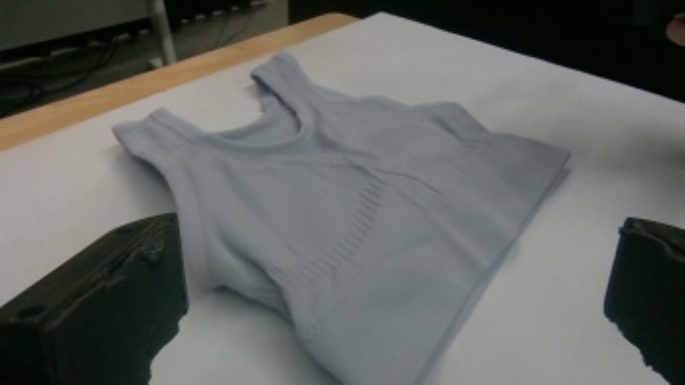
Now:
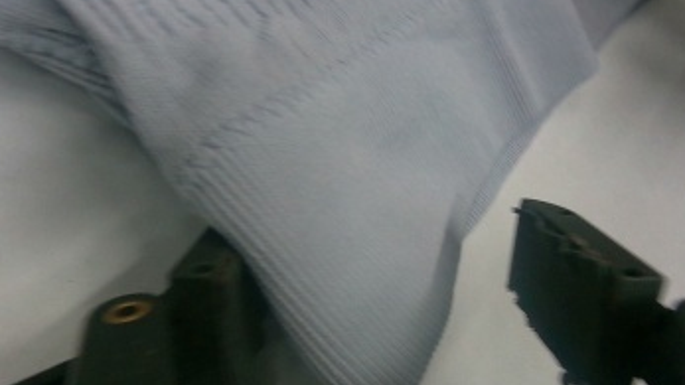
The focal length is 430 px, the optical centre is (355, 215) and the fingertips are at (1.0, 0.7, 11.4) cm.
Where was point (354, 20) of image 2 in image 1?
[373, 254]
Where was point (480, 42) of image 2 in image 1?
[442, 240]
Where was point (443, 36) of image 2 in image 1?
[421, 244]
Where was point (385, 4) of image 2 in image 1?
[387, 241]
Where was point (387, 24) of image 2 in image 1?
[389, 249]
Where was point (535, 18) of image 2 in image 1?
[467, 222]
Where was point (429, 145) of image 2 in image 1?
[419, 298]
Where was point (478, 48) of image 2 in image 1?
[442, 243]
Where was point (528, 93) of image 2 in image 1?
[476, 259]
